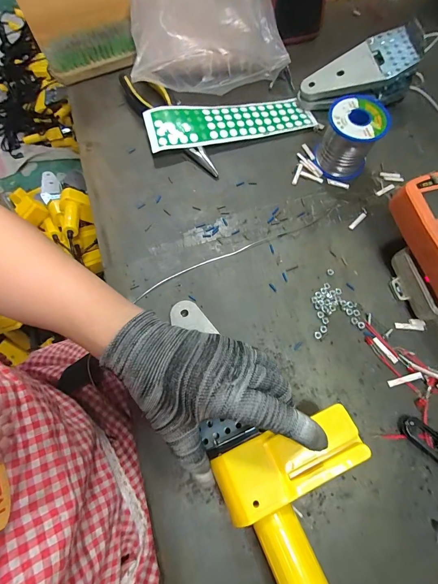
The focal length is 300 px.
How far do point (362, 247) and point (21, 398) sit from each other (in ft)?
1.16

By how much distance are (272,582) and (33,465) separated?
0.687 ft

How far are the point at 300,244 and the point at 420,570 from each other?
0.31m

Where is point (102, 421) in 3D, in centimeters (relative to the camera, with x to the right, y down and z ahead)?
(-13.0, 14.5, 33.6)

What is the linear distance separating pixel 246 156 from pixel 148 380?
30.5cm

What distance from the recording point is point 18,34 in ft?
4.59

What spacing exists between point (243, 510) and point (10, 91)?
6.214 feet

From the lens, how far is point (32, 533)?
18.5cm

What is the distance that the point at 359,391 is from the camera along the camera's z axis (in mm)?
293

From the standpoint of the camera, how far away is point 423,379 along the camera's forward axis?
0.959 feet

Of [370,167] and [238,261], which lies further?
[370,167]

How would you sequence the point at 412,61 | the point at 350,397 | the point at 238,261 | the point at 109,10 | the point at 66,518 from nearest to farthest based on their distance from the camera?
the point at 66,518 < the point at 350,397 < the point at 238,261 < the point at 412,61 < the point at 109,10

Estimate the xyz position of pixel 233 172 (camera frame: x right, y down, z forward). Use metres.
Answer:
(0.018, -0.150, 0.378)

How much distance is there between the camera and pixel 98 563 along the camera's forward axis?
0.22 meters

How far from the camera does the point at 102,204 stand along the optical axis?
362mm

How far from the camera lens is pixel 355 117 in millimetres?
337

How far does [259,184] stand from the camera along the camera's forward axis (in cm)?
37.5

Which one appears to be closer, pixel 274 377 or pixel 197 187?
pixel 274 377

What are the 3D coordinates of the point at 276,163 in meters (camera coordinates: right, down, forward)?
(0.073, -0.165, 0.384)

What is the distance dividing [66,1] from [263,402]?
1.777 feet

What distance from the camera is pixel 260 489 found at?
0.22 m

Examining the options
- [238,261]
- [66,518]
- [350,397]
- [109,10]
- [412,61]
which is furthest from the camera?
[109,10]

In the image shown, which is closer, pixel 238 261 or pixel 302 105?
pixel 238 261
